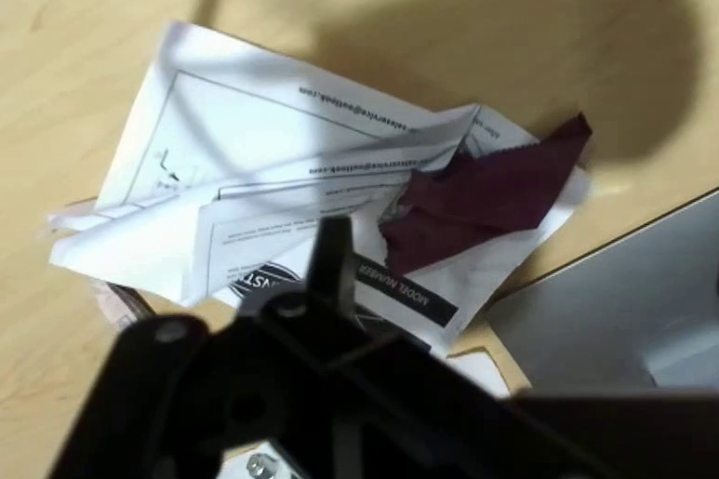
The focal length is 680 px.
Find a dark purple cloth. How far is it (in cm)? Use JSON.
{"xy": [489, 197], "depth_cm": 44.6}
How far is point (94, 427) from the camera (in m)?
0.087
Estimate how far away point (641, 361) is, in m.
0.549
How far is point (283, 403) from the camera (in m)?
0.115
